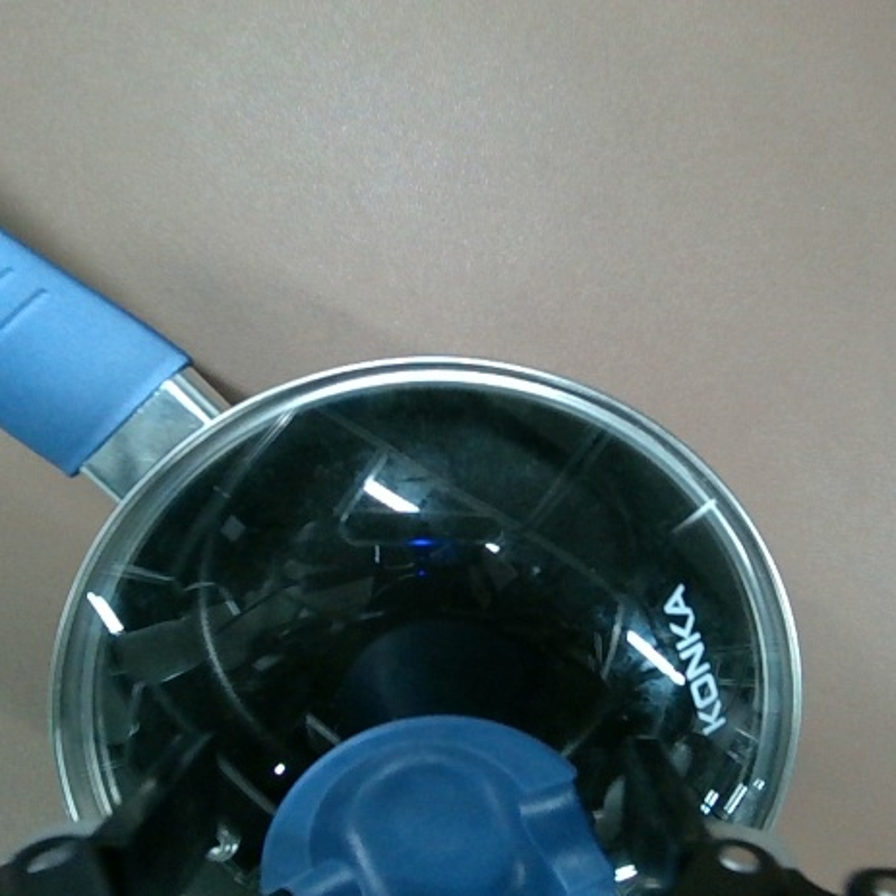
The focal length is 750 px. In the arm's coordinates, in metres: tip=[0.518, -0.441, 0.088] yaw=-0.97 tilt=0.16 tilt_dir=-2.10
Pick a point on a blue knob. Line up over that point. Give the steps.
Blue knob: pixel (440, 821)
Where the gripper would land: (423, 756)
Offset right in the picture ≈ 0.003 m
Offset up in the picture ≈ 0.011 m (as if seen from straight overhead; perspective puts the point's pixel below the landing spot)
Picture right, in the arm's axes = (cos(yaw), sin(yaw)) = (cos(-0.97), sin(-0.97)) = (0.565, -0.825)
Picture up, in the arm's axes = (-sin(yaw), cos(yaw)) = (0.825, 0.565)
Move = offset right × picture right + offset up × picture up = 0.003 × (0.565, -0.825) + 0.011 × (0.825, 0.565) = (0.011, 0.004) m
Goal = tip + move = (0.518, -0.441) + (0.011, 0.004) = (0.529, -0.437) m
Distance to move = √(0.011² + 0.004²) = 0.012 m
Lined up before the move (within 0.02 m)? 0.012 < 0.02, so yes
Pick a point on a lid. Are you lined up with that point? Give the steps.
Lid: pixel (397, 540)
Where the gripper would land: (423, 756)
Offset right in the picture ≈ -0.004 m
Offset up in the picture ≈ 0.043 m
Picture right, in the arm's axes = (cos(yaw), sin(yaw)) = (cos(-0.97), sin(-0.97)) = (0.565, -0.825)
Picture up, in the arm's axes = (-sin(yaw), cos(yaw)) = (0.825, 0.565)
Move = offset right × picture right + offset up × picture up = -0.004 × (0.565, -0.825) + 0.043 × (0.825, 0.565) = (0.033, 0.028) m
Goal = tip + move = (0.518, -0.441) + (0.033, 0.028) = (0.551, -0.413) m
Distance to move = √(0.033² + 0.028²) = 0.043 m
Lined up (within 0.02 m)? 0.043 ≥ 0.02, so no
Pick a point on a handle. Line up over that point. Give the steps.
Handle: pixel (49, 358)
Where the gripper would land: (423, 756)
Offset right in the picture ≈ -0.075 m
Offset up in the picture ≈ 0.087 m
Picture right, in the arm's axes = (cos(yaw), sin(yaw)) = (cos(-0.97), sin(-0.97)) = (0.565, -0.825)
Picture up, in the arm's axes = (-sin(yaw), cos(yaw)) = (0.825, 0.565)
Move = offset right × picture right + offset up × picture up = -0.075 × (0.565, -0.825) + 0.087 × (0.825, 0.565) = (0.029, 0.111) m
Goal = tip + move = (0.518, -0.441) + (0.029, 0.111) = (0.547, -0.330) m
Distance to move = √(0.029² + 0.111²) = 0.115 m
Lined up before the move (within 0.02 m)? 0.115 ≥ 0.02, so no
